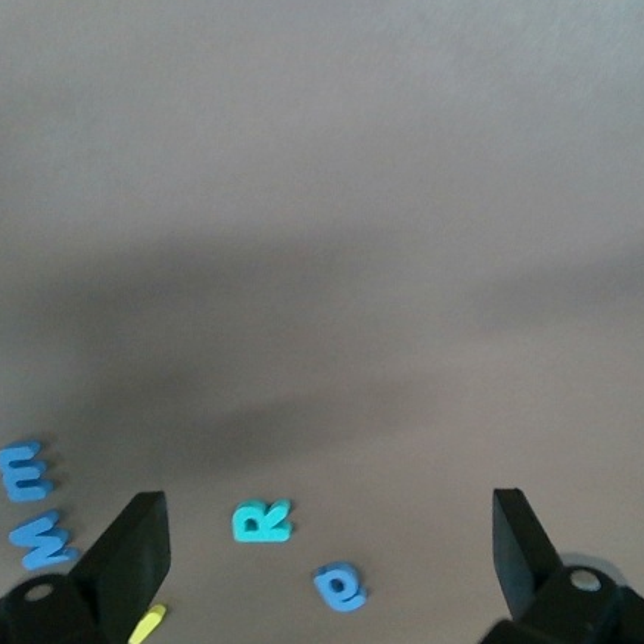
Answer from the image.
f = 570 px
Q1. Need the vertical delta between the gripper's pointing axis and the blue round letter at pixel x=339, y=584 in end-effector coordinates.
A1. down by 0.149 m

Q2. How far does the hand have to reach forward to get level with the blue round letter at pixel x=339, y=584?
A2. 0.183 m

